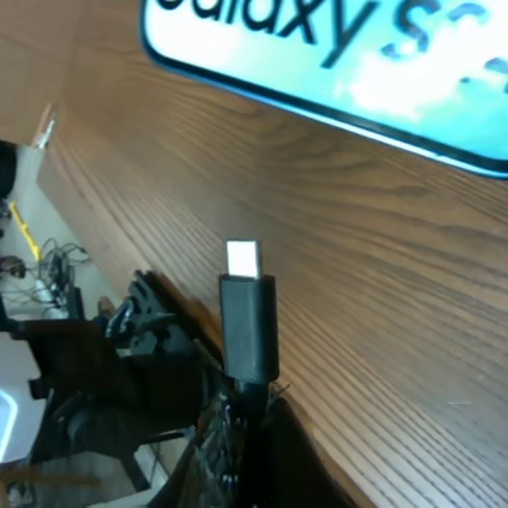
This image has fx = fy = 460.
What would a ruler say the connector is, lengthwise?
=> 2.9 cm.
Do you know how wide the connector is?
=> 1.1 cm.
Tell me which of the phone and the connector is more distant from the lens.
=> The connector.
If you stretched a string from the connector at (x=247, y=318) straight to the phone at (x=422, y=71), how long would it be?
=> 5.2 cm.
